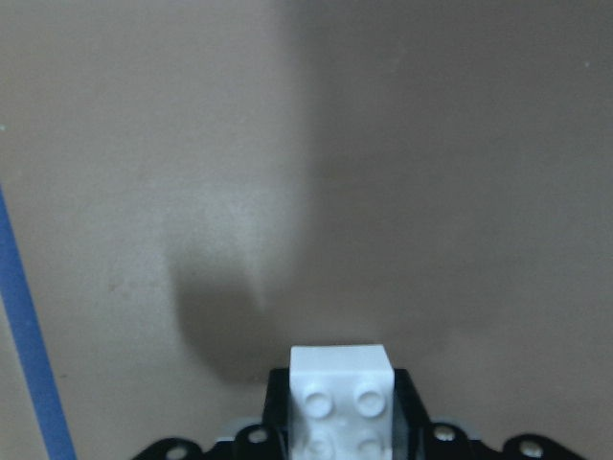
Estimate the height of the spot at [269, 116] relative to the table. 0.0 cm
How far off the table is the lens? 15.8 cm
